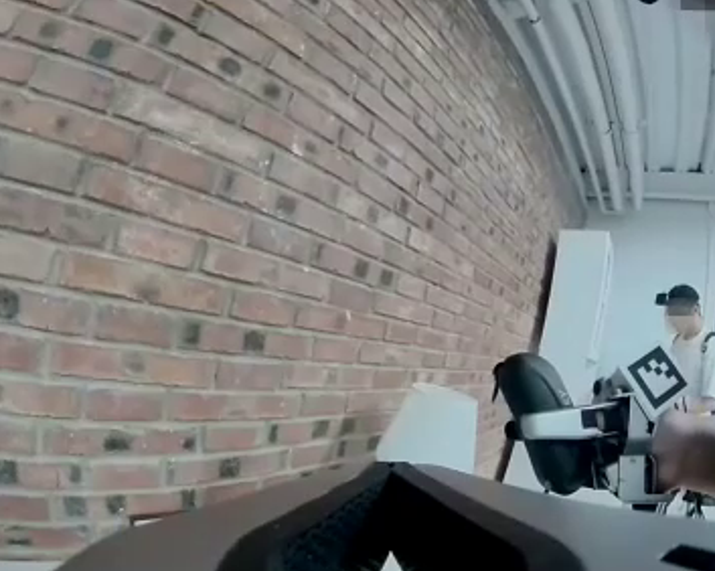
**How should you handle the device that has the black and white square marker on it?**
Keep clear of the marker and avoid bumping the device, since a hand seems to be on or near it.

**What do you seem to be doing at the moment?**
I seem to be moving through or looking around a room beside a brick wall, with no clear task in view.

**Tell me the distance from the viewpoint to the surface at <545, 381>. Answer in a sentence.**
Measured from the camera, the surface at <545, 381> is 27.7 centimetres away.

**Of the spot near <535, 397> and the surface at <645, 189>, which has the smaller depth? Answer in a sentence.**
Between the spot near <535, 397> and the surface at <645, 189>, the lens is nearest to the spot near <535, 397>.

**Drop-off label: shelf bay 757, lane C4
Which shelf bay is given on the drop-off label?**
Bay 757

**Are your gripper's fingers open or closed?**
They look closed or nearly closed, with the dark tips meeting near the bottom of the view.

